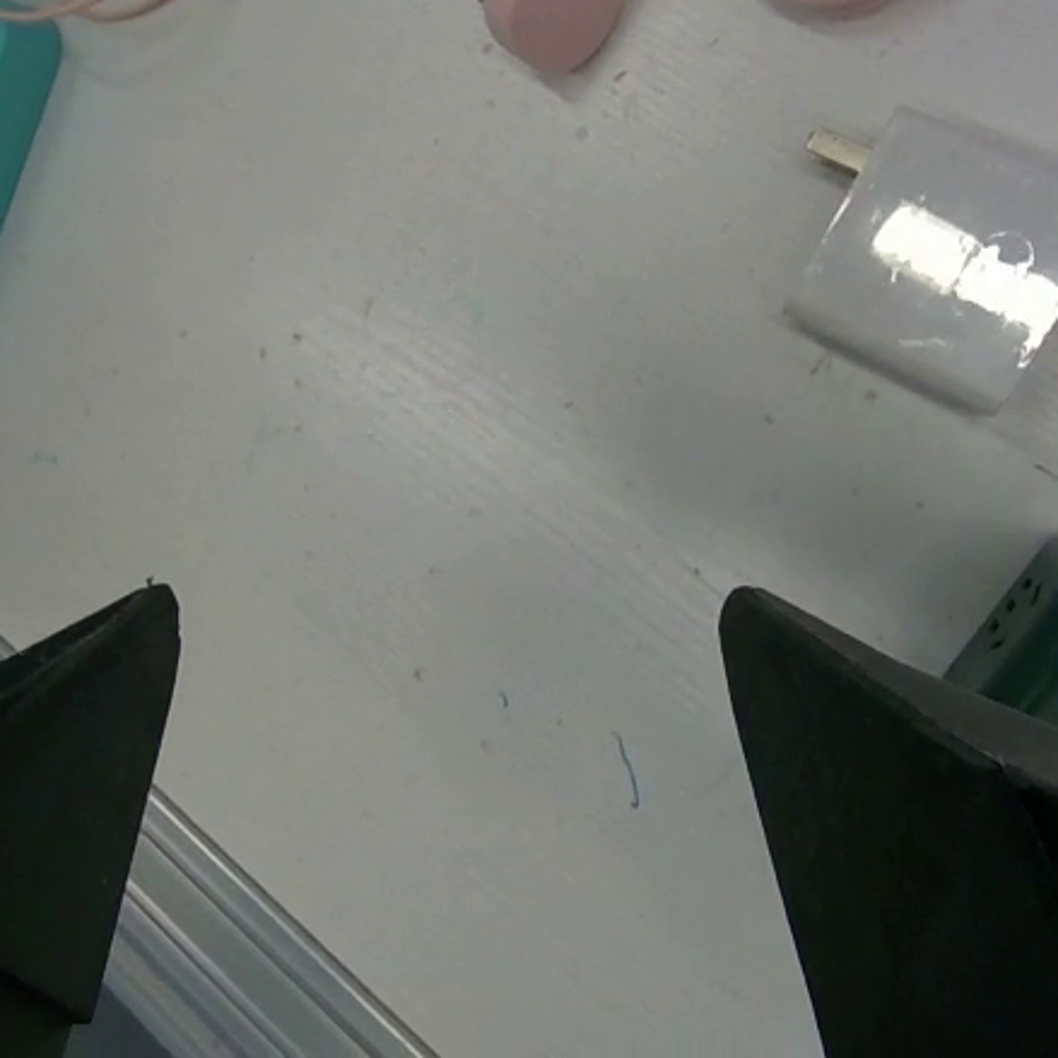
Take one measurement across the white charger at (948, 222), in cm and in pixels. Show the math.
Actual size ≈ 5.7 cm
Edge pixels: (879, 367), (992, 132)
Apparent size = √((992 − 879)² + (367 − 132)²) = 261 px
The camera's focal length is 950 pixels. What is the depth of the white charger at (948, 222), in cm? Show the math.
Depth = focal length × actual size / apparent size = 950 × 5.7 / 261 = 20.7 cm
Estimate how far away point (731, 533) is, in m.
0.27
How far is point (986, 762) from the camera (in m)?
0.08
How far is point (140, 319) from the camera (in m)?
0.35
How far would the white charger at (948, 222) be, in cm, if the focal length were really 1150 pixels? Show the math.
Depth = focal length × actual size / apparent size = 1150 × 5.7 / 261 = 25.1 cm
